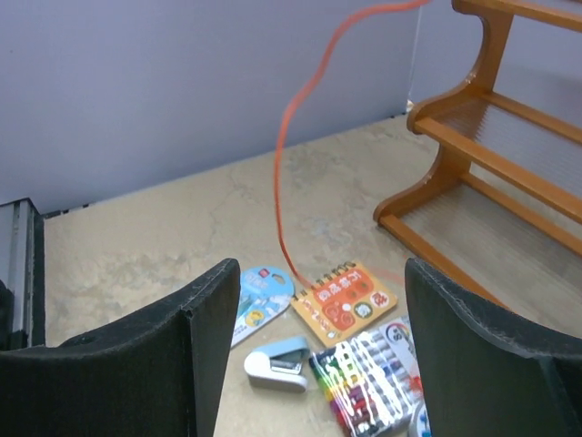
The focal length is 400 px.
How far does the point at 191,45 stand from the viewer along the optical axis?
2.010 ft

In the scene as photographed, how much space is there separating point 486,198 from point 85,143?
2.049 ft

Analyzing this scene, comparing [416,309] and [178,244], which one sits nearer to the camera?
[416,309]

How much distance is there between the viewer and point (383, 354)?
0.402 metres

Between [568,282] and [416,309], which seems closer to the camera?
[416,309]

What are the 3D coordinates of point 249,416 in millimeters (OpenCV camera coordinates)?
(-39, 191, 380)

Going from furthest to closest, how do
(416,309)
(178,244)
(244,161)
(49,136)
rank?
(244,161) > (49,136) > (178,244) > (416,309)

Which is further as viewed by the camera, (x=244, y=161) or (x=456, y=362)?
(x=244, y=161)

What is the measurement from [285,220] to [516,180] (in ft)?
1.030

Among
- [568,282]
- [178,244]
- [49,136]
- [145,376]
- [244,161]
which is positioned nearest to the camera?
[145,376]

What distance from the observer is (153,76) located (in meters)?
0.616

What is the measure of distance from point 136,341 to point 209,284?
0.041 meters

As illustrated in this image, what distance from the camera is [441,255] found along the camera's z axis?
481mm

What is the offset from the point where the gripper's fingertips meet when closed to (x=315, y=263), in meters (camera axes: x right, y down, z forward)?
(0.021, 0.041, 0.369)

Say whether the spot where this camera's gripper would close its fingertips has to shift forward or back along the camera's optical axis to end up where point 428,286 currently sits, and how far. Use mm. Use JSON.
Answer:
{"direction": "back", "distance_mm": 36}

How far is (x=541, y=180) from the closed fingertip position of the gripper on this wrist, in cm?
32.5

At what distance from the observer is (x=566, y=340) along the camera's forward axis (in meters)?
0.067

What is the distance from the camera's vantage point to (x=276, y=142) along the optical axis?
2.542ft

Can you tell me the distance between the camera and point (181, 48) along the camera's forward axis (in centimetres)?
60.8

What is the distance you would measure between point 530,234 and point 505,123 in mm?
169

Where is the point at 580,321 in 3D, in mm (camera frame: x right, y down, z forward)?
(332, 119, 420)

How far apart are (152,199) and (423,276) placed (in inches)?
23.10

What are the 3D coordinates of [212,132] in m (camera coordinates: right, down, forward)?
(-0.136, -0.150, 0.708)

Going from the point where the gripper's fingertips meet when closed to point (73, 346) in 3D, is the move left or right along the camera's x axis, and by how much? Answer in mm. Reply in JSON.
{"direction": "left", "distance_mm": 49}

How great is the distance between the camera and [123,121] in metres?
0.638

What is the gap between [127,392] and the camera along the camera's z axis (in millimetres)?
67

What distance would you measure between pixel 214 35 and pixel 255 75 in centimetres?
9.3
